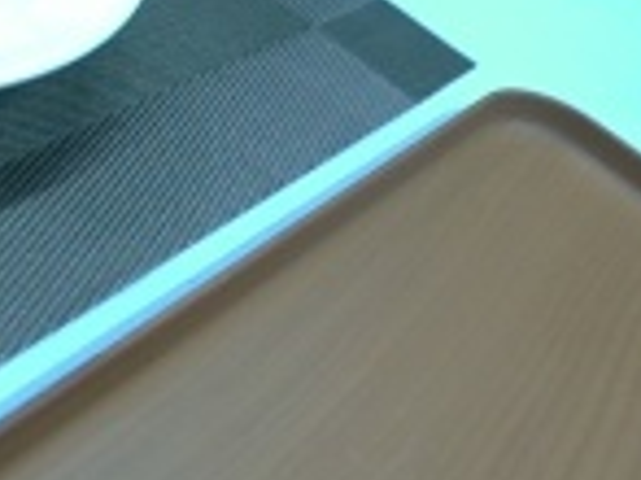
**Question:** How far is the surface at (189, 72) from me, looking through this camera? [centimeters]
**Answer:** 31.6 centimeters

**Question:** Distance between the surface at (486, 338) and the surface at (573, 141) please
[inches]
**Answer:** 4.9 inches

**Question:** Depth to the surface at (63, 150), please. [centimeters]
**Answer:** 26.4 centimeters

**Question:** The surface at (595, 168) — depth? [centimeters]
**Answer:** 36.5 centimeters

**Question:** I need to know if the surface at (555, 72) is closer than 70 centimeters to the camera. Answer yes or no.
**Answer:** Yes

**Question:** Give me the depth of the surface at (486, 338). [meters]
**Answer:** 0.273 meters

